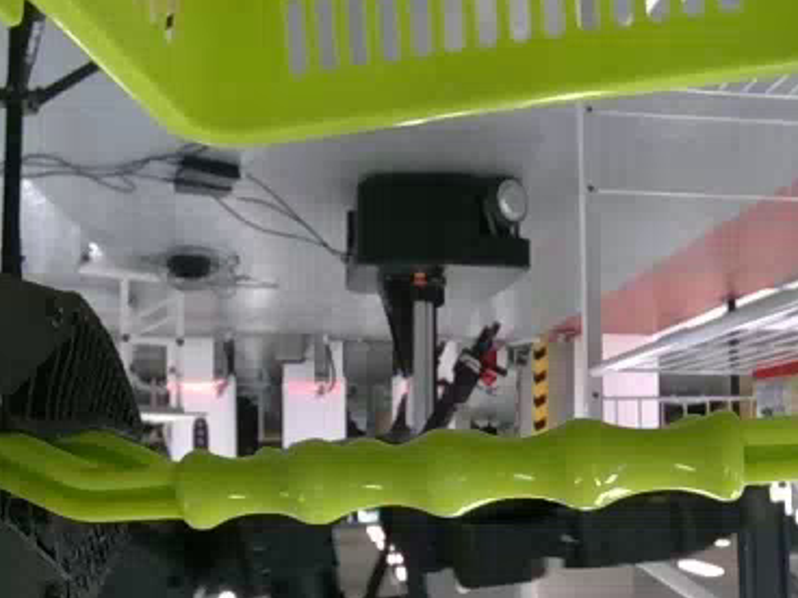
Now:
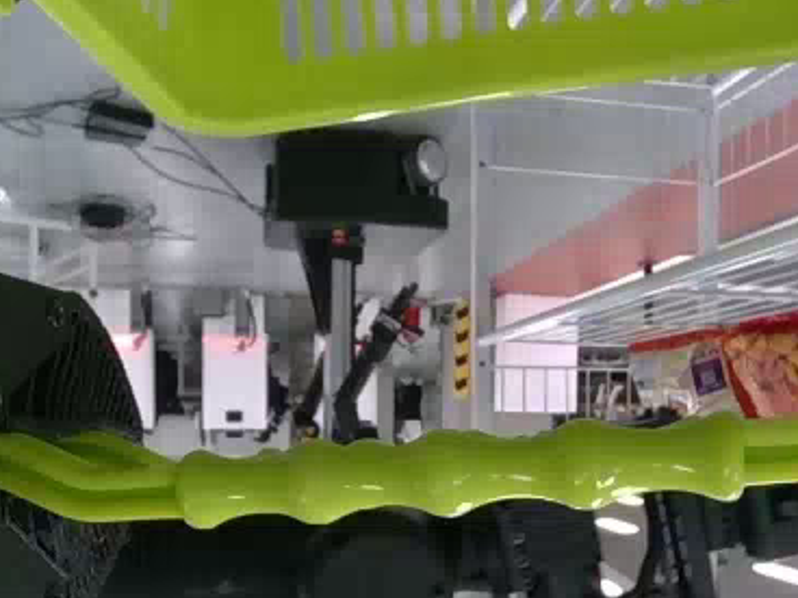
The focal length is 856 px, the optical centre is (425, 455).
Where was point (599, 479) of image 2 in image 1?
moved
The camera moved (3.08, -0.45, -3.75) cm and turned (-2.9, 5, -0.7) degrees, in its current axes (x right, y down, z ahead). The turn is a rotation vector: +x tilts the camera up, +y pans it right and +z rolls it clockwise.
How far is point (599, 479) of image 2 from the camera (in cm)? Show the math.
Match in image 1: it moved, so can't triangulate
Depth ≈ 13.9 cm
